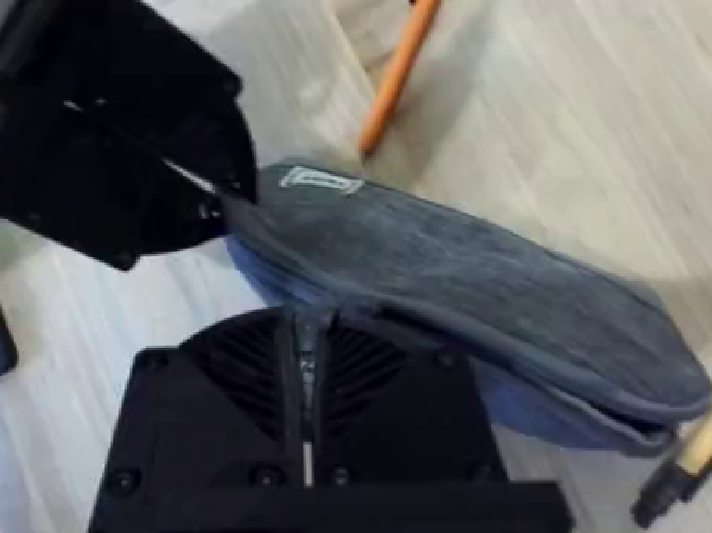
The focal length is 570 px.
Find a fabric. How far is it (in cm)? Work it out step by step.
Position in the image: (592, 375)
Endpoints: (226, 211), (705, 410)
Size in the image = √((705 - 226)² + (410 - 211)²) = 519 px
Physical size ≈ 19.8 cm
Depth = focal length · physical size / size in the image = 570 · 19.8 / 519 = 21.7 cm
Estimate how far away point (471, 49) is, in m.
0.301
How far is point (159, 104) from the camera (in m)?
0.200
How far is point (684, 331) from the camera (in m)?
0.270
